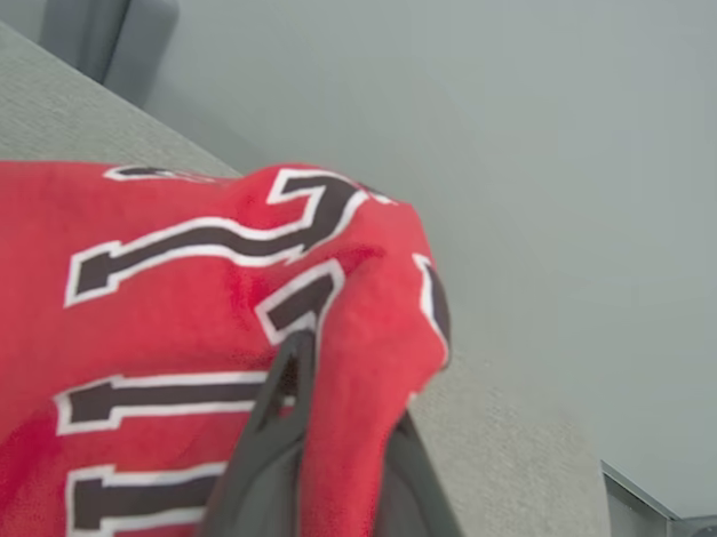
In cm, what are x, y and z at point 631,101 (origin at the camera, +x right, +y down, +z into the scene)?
(20.2, -12.4, 43.2)

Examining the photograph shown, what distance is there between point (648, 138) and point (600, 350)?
0.906 ft

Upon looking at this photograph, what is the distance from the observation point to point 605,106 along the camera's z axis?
44.0cm

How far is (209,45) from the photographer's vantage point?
1.567ft

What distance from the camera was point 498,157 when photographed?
1.640 feet

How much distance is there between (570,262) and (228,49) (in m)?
0.372

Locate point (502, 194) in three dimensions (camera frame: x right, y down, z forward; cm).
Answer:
(13.2, -6.7, 52.7)

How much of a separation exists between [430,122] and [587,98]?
123 mm

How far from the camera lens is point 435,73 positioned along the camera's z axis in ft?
1.502

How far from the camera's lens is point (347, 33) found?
0.448 meters

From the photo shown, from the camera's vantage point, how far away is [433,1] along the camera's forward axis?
1.367 ft

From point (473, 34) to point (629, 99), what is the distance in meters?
0.125

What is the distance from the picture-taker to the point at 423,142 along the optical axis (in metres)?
0.507

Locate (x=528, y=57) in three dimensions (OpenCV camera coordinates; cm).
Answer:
(12.5, -15.5, 43.1)

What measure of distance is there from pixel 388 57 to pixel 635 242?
0.276m

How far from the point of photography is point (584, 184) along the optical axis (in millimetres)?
494

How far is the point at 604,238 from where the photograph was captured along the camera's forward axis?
0.527 meters

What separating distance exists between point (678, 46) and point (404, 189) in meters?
0.241
